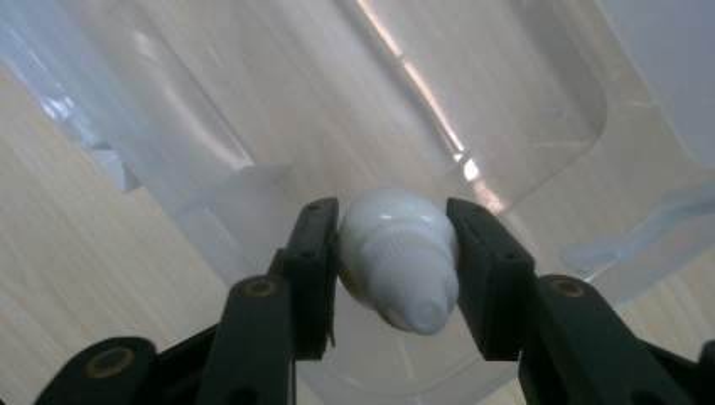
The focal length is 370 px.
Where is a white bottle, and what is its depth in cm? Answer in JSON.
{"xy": [398, 252], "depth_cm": 7.7}
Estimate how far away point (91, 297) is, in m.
0.217
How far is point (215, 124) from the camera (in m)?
0.203
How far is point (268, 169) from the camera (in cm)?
20.7
